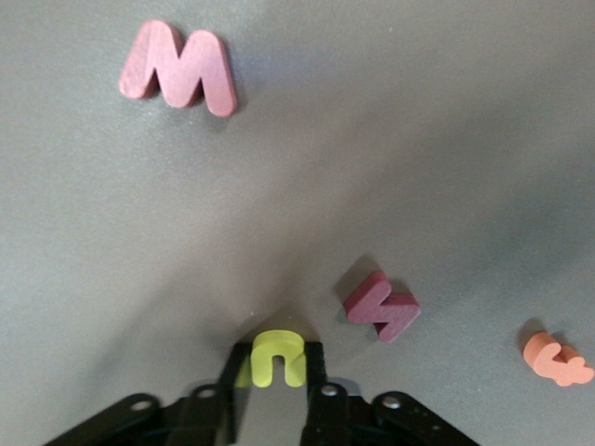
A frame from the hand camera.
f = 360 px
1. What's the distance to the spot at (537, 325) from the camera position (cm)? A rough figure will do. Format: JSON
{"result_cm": 15}
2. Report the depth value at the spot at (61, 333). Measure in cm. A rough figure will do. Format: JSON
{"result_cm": 15}
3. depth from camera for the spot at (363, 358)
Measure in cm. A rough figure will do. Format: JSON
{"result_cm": 16}
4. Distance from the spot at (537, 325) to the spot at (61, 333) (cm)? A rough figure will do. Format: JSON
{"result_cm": 20}
